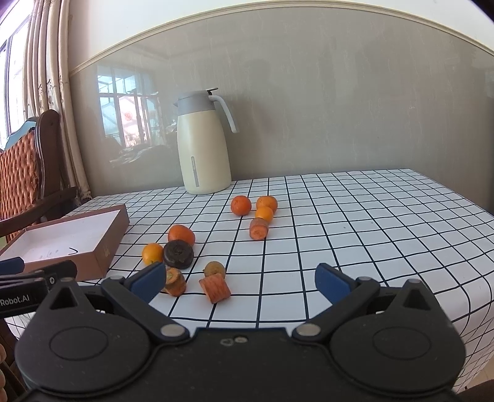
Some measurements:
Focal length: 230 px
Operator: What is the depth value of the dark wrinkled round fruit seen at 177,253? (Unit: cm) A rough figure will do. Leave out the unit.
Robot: 29
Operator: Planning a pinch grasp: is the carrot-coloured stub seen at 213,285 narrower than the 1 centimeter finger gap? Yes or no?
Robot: No.
